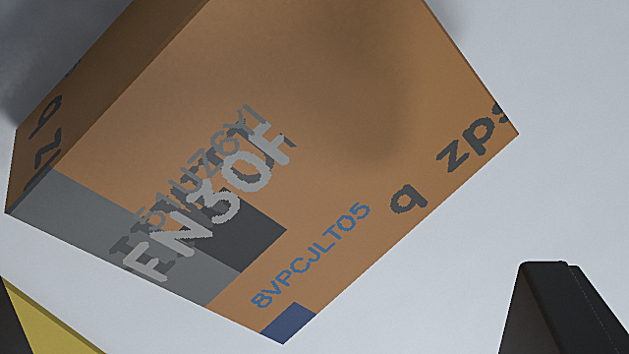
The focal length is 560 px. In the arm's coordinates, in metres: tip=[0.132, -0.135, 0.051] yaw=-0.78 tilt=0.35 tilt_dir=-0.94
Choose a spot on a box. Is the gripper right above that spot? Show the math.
Box: pixel (255, 147)
Going straight down, the gripper lands at: (212, 180)
Gap right in the image ≈ 0.011 m
Gap up in the image ≈ 0.006 m
Image right, in the arm's axes = (cos(yaw), sin(yaw)) = (cos(-0.78), sin(-0.78)) = (0.711, -0.703)
Image up, in the arm's axes = (-sin(yaw), cos(yaw)) = (0.703, 0.711)
Move = gap right * image right + gap up * image up = 0.011 * (0.711, -0.703) + 0.006 * (0.703, 0.711) = (0.012, -0.003) m
New position = tip + move = (0.132, -0.135) + (0.012, -0.003) = (0.144, -0.138) m
Length of the move = sqrt(0.012^2 + (-0.003)^2) = 0.012 m
Lined up (within 0.02 m)? 0.012 < 0.02, so yes
